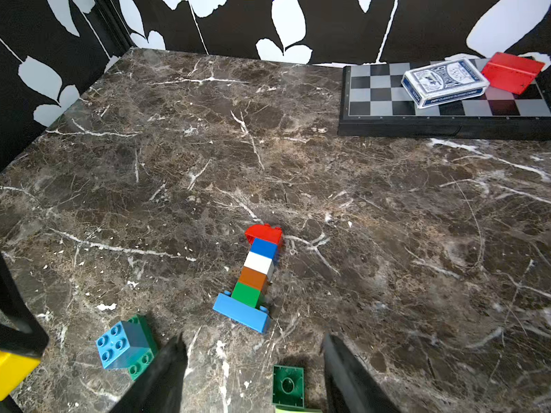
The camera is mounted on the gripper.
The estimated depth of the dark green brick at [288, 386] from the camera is 23.8cm.
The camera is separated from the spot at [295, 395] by 23.5cm.
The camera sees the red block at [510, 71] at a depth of 37.3cm.
